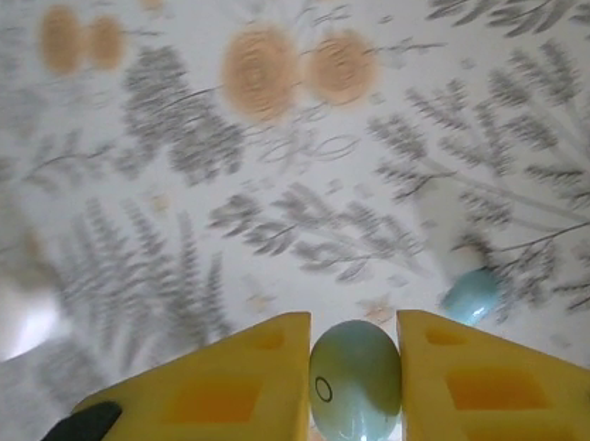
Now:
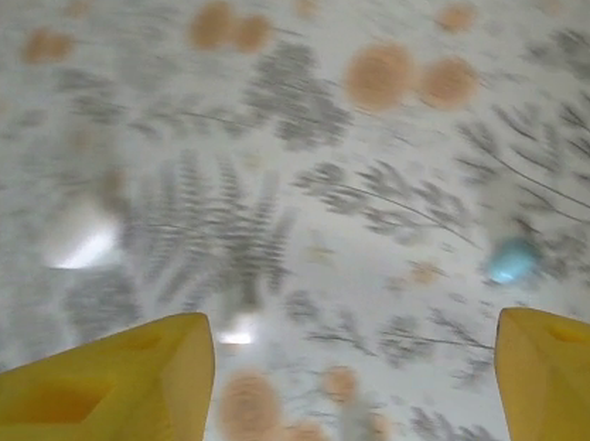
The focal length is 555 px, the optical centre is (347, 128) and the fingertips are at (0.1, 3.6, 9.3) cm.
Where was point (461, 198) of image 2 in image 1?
[397, 218]
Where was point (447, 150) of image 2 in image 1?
[365, 159]
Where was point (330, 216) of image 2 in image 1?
[259, 259]
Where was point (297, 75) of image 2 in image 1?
[171, 88]
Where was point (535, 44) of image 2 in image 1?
out of view
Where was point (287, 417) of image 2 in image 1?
out of view
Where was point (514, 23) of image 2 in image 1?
out of view
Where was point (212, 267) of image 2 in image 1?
[159, 329]
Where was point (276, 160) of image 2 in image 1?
[182, 199]
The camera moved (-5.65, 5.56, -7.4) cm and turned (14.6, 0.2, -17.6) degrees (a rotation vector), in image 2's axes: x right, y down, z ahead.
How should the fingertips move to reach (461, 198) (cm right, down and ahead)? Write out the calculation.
Same point in image 1: (397, 218)
Lens distortion: small
Corrected for the turn = (397, 218) rotated by (-14.6, -0.2, 17.6) degrees = (344, 383)
Disparity in y = 383 - 198 = 185 px
Pixels from centre = 383 - 128 = 255 px
Depth = (focal length · move down - pixels from centre · move ahead) / disparity = (555 · 5.56 - 255 · (-7.4)) / 185 = (3085.8 - (-1887)) / 185 = 4972.8 / 185 = 26.9 cm
Right of the camera = (x - centre x) · depth / focal length = (461 - 347) · 26.9 / 555 = 5.5 cm
Down from the camera = (y - centre y) · depth / focal length = (198 - 128) · 26.9 / 555 = 3.4 cm
Offset = (right, down, depth) - fingertips = (5.5, 3.4, 26.9) - (0.1, 3.6, 9.3) = (5.4, -0.2, 17.6) cm
Is that point where the fingertips would close? no
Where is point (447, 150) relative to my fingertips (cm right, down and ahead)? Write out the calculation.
Same point in image 1: (365, 159)
Lens distortion: small
Corrected for the turn = (365, 159) rotated by (-14.6, -0.2, 17.6) degrees = (331, 308)
Disparity in y = 308 - 150 = 158 px
Pixels from centre = 308 - 128 = 180 px
Depth = (focal length · move down - pixels from centre · move ahead) / disparity = (555 · 5.56 - 180 · (-7.4)) / 158 = (3085.8 - (-1332)) / 158 = 4417.8 / 158 = 28.0 cm
Right of the camera = (x - centre x) · depth / focal length = (447 - 347) · 28.0 / 555 = 5.0 cm
Down from the camera = (y - centre y) · depth / focal length = (150 - 128) · 28.0 / 555 = 1.1 cm
Offset = (right, down, depth) - fingertips = (5.0, 1.1, 28.0) - (0.1, 3.6, 9.3) = (4.9, -2.5, 18.7) cm
Is that point where the fingertips would close? no
